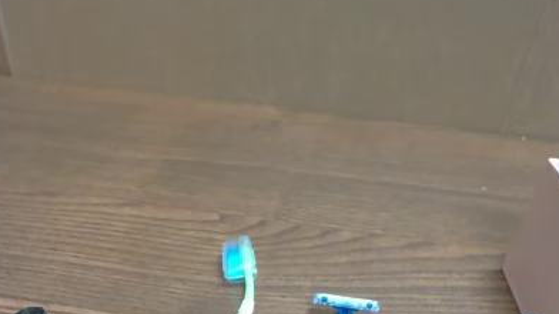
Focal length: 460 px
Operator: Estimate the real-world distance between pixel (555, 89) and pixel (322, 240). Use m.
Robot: Straight line: 0.387 m.
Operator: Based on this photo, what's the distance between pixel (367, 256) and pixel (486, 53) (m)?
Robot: Around 0.328 m, point to point.
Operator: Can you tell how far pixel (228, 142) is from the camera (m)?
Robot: Estimated at 0.526 m.
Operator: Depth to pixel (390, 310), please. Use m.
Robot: It's 0.323 m away.
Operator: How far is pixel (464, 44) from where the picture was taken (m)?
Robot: Depth: 0.554 m.
